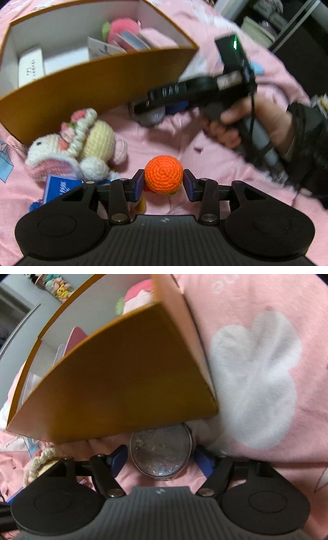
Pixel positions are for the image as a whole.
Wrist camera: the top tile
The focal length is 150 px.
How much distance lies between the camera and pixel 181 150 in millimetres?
267

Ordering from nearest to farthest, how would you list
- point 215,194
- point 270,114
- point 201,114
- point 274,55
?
point 215,194, point 270,114, point 201,114, point 274,55

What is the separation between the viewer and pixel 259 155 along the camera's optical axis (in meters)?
0.179

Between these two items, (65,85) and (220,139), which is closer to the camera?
(65,85)

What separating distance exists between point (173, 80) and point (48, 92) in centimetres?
22.2

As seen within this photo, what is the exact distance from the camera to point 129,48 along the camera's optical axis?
0.609ft

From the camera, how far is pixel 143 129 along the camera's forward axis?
0.263 metres

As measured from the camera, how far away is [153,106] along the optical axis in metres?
0.206

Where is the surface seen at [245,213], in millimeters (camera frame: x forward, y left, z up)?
(58, -38, -36)

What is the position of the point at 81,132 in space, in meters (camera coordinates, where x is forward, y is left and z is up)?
(0.139, 0.084, 0.004)

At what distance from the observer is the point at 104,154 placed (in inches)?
6.26

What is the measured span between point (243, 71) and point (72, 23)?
340 millimetres

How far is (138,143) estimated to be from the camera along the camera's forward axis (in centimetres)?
24.7

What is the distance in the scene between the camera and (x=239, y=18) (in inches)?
57.71

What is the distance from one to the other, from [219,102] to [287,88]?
0.234 metres

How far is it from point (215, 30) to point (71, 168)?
0.396m

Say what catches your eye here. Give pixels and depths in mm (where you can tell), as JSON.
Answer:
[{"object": "crochet bunny doll", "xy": [76, 143], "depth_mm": 135}, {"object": "blue card", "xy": [59, 185], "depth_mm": 115}, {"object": "orange crochet ball", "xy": [163, 174], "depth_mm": 126}, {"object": "orange box", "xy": [98, 82], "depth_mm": 171}, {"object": "mirror", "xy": [151, 119]}]

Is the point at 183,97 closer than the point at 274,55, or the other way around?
the point at 183,97
